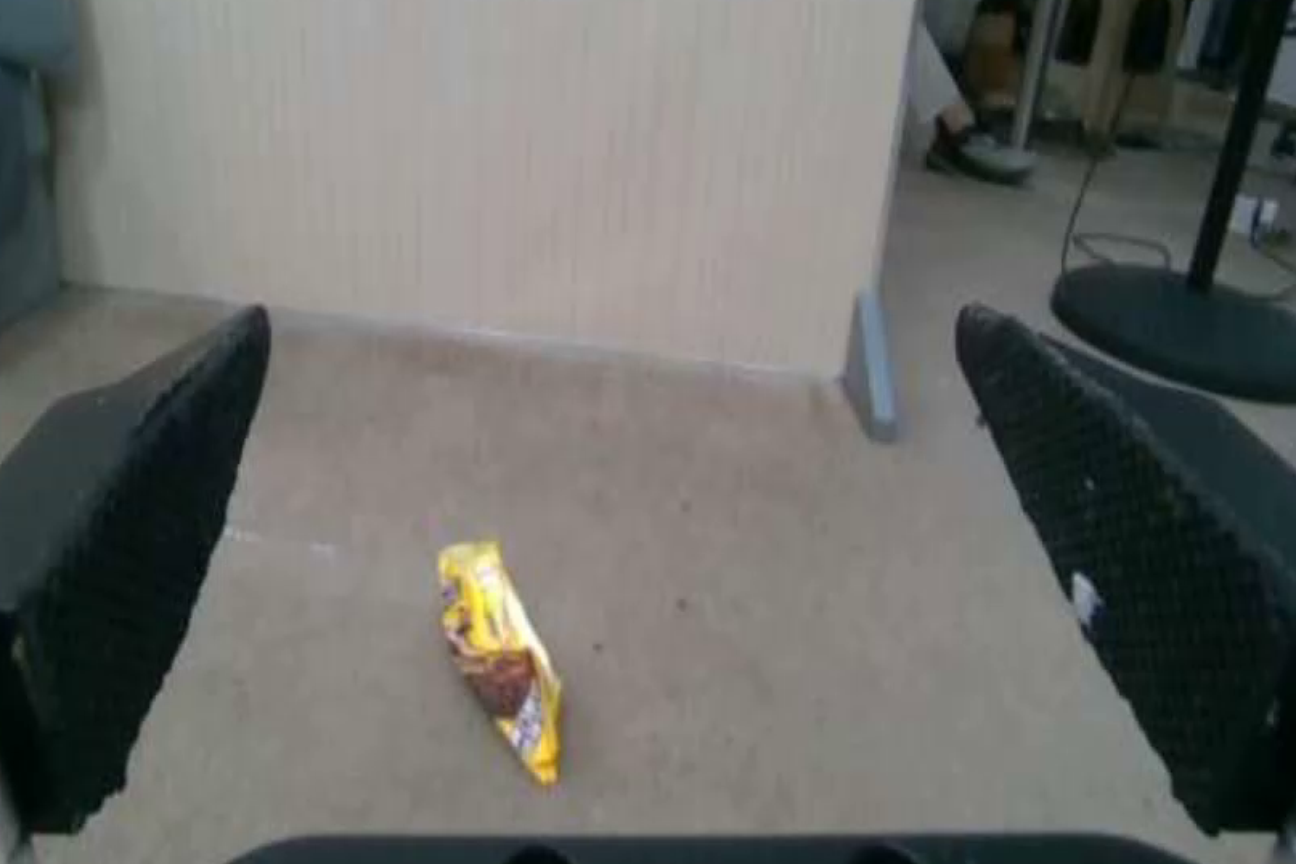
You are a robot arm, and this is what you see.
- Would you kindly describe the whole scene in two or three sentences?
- Two dark gripper fingers frame a view of a beige floor, with a shiny yellow and brown packet lying between them. A pale upright panel stands behind it, with part of a grey-blue object at the left edge. On the right, a black pole with a round base stands on the floor, and a person's foot is partly visible in the background.
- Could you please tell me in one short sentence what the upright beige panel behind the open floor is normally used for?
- It is normally used to divide a room into separate areas.
- How wide is the wrapper at pixel x=503, y=664 where the fingers would close on it, in m?
- It measures about 0.069 m.
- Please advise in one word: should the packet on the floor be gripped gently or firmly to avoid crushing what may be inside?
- Gently
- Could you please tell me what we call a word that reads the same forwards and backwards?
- A palindrome
